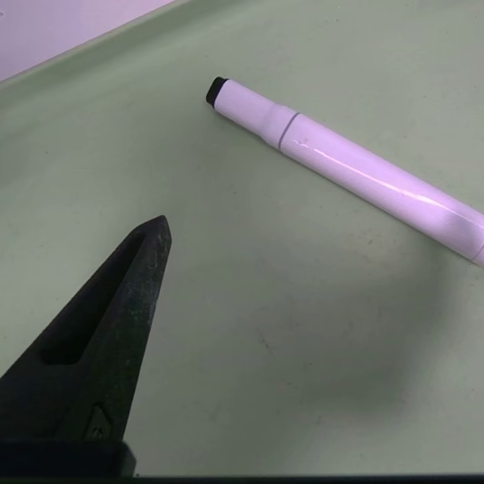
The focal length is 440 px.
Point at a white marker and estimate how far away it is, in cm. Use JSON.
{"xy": [359, 170], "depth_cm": 15.5}
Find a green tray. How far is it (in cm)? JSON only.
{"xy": [341, 360], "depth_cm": 16.6}
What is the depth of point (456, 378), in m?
0.16
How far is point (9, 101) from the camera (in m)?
0.20
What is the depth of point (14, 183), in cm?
19.9
